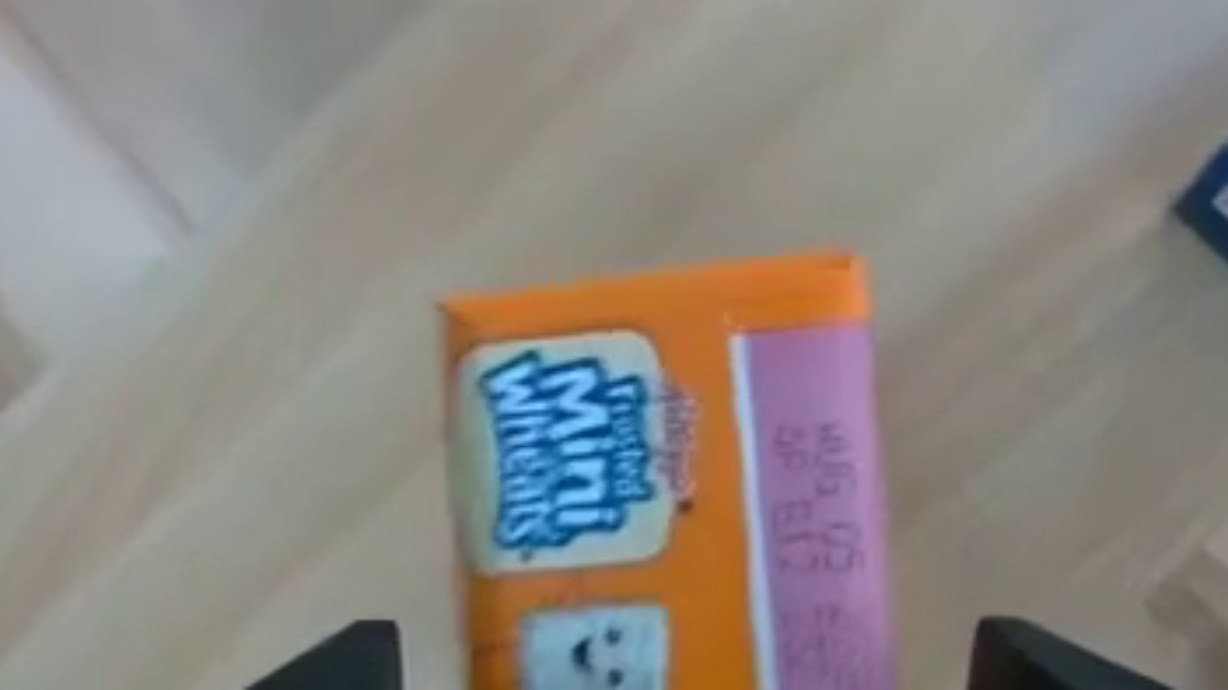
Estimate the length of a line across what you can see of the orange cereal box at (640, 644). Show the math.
Actual size ≈ 4.0 cm
Edge pixels: (472, 659), (890, 623)
Size in the image = √((890 − 472)² + (659 − 623)²) = 420 px
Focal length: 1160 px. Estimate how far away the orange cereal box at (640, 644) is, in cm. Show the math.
Distance = focal length × actual size / size in the image = 1160 × 4.0 / 420 = 11.0 cm
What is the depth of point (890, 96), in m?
0.24
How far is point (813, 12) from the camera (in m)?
0.24
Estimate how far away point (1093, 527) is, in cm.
21.9
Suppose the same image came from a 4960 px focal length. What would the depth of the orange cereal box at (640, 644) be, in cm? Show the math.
Distance = focal length × actual size / size in the image = 4960 × 4.0 / 420 = 47.2 cm
